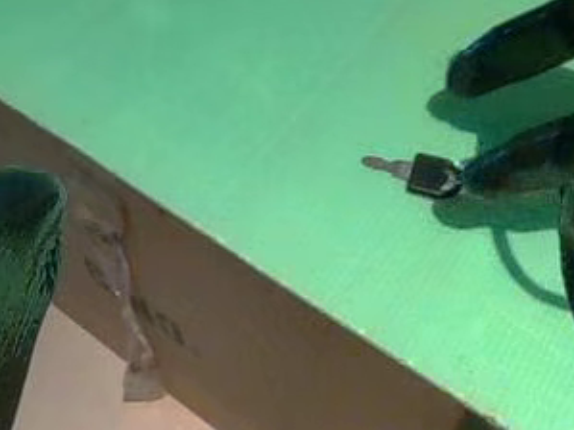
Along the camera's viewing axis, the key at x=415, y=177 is 329 millimetres out.
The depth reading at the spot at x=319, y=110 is 350 millimetres.
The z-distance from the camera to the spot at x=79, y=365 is 824 millimetres.
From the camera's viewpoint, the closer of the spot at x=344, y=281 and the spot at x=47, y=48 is the spot at x=344, y=281.
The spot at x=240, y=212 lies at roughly 323 millimetres from the camera.
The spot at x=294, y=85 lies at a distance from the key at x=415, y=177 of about 73 millimetres.
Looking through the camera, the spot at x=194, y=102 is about 352 millimetres away.
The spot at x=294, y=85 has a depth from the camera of 358 millimetres.
